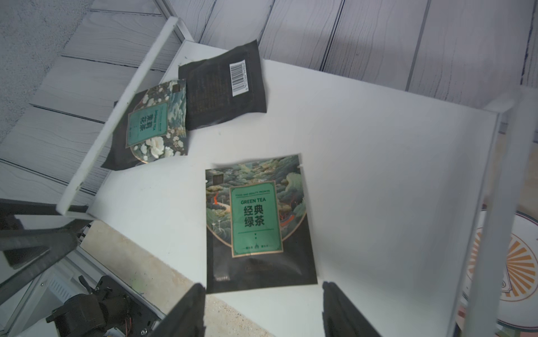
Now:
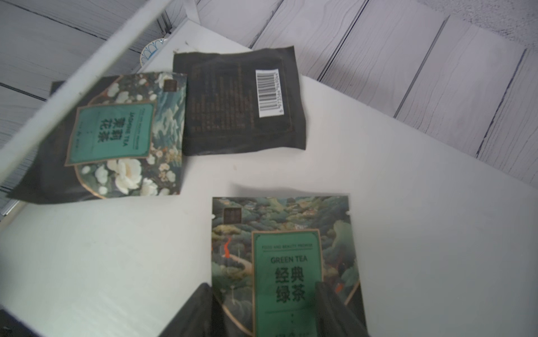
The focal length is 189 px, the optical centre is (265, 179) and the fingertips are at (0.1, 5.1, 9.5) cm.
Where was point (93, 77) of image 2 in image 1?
[133, 92]
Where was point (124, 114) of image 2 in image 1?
[152, 112]
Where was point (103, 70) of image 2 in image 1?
[137, 87]
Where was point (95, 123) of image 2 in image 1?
[137, 121]
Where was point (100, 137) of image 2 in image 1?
[141, 128]
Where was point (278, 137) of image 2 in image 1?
[245, 107]
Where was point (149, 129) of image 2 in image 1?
[166, 117]
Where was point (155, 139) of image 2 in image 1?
[170, 123]
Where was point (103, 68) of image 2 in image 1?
[137, 86]
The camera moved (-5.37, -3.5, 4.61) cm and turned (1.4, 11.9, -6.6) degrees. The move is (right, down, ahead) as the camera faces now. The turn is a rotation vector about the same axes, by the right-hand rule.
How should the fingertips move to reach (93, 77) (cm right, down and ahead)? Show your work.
Match in image 1: (133, 92)
Lens distortion: small, but non-square pixels can throw off triangulation
Estimated depth ≈ 9.9 cm
Right of the camera ≈ -9.0 cm
Down from the camera ≈ -5.0 cm
From the fingertips = (right, down, depth) - fingertips = (-9.0, -5.0, 9.9) - (0.1, 5.1, 9.5) = (-9.1, -10.1, 0.4) cm
Between the fingers? no
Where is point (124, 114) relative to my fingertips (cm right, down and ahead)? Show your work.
Match in image 1: (152, 112)
Lens distortion: small, but non-square pixels can throw off triangulation
Estimated depth ≈ 11.6 cm
Right of the camera ≈ -8.7 cm
Down from the camera ≈ -3.7 cm
From the fingertips = (right, down, depth) - fingertips = (-8.7, -3.7, 11.6) - (0.1, 5.1, 9.5) = (-8.8, -8.8, 2.1) cm
Between the fingers? no
